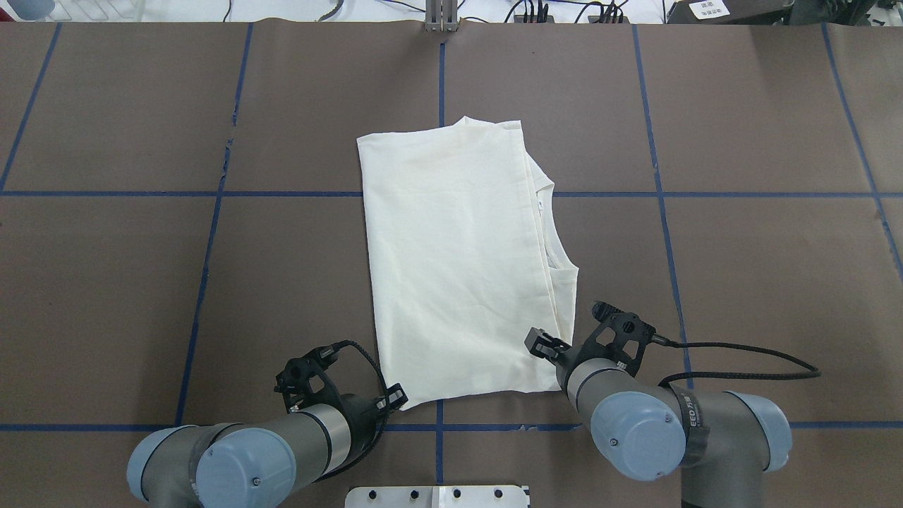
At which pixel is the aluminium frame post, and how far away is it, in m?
(441, 15), 0.991 m
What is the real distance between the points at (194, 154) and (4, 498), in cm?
60.2
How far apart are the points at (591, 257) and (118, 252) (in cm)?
81.7
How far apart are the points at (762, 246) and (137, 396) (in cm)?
106.5
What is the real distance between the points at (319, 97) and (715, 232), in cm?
78.5
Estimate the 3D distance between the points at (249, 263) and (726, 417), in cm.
73.4
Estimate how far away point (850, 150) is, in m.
0.94
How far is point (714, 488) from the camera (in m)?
0.47
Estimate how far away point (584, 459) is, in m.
0.74
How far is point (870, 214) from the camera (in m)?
0.89
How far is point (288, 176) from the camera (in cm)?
90.8
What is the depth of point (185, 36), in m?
1.03
